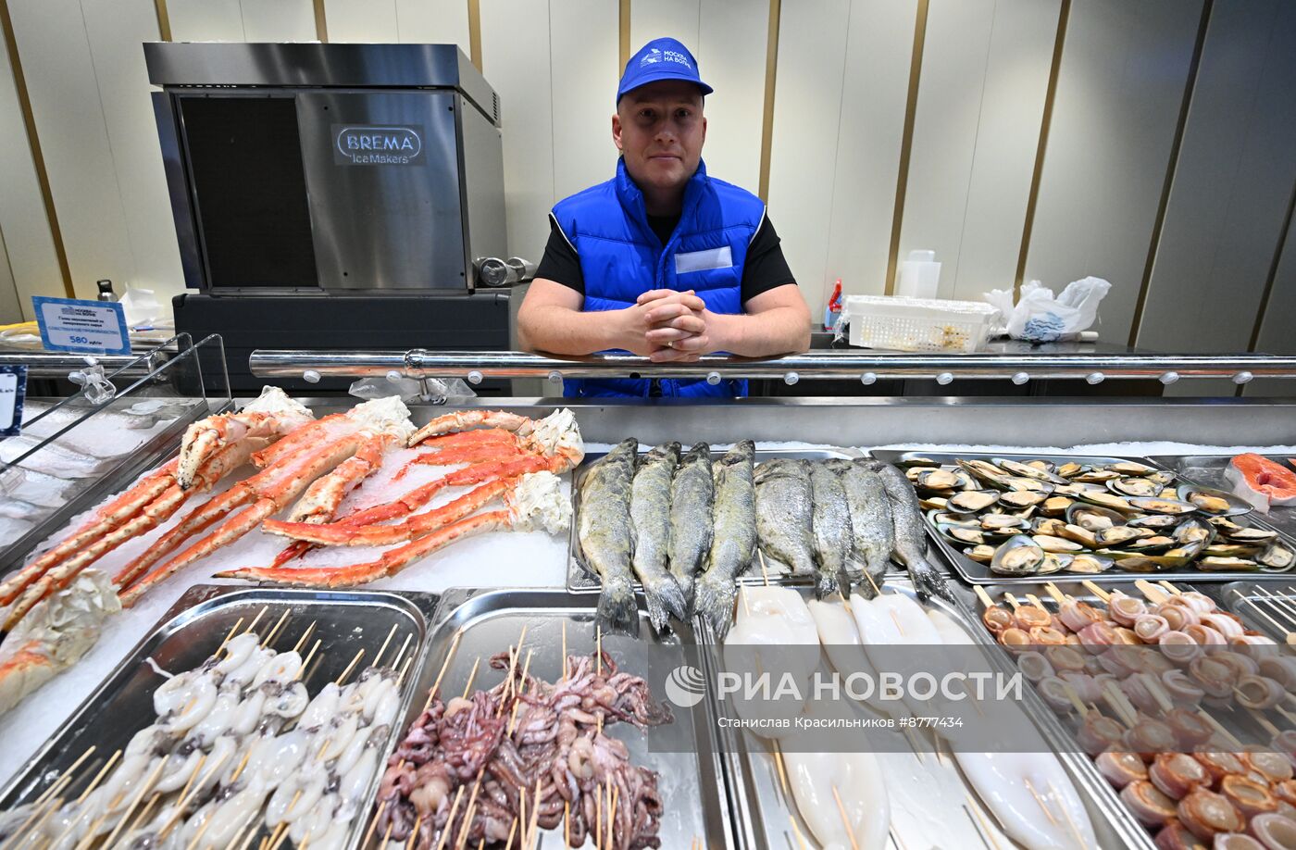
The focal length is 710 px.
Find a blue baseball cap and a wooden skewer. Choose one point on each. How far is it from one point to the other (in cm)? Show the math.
Blue baseball cap: pixel (661, 67), depth ≈ 145.0 cm
Wooden skewer: pixel (442, 668), depth ≈ 98.3 cm
Difference in the image plane ≈ 112.0 cm
Depth difference = 145.0 - 98.3 = 46.7 cm
Distance = √(difference in the image plane² + depth difference²) = √(112.0² + 46.7²) = 121.3 cm
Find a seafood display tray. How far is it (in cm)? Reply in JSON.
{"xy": [751, 574], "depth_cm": 112.7}
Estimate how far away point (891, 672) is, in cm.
94.6
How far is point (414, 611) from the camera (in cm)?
105.5
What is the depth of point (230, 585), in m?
1.079
